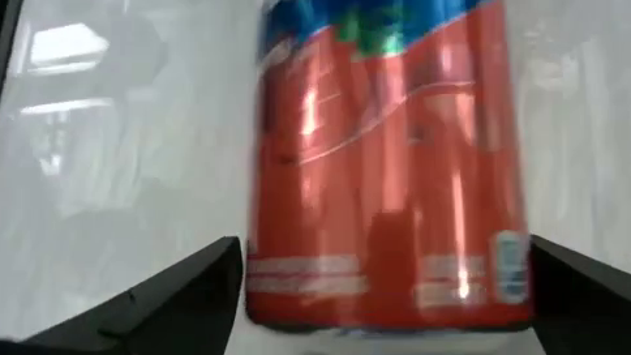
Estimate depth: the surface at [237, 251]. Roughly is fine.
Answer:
That's 10 centimetres.
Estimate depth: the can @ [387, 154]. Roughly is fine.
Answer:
That's 8 centimetres.
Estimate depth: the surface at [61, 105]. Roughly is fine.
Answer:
That's 19 centimetres.
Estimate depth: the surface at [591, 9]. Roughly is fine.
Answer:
That's 13 centimetres.
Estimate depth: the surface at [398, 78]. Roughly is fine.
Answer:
That's 8 centimetres.
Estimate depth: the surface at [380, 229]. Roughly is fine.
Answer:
That's 8 centimetres.
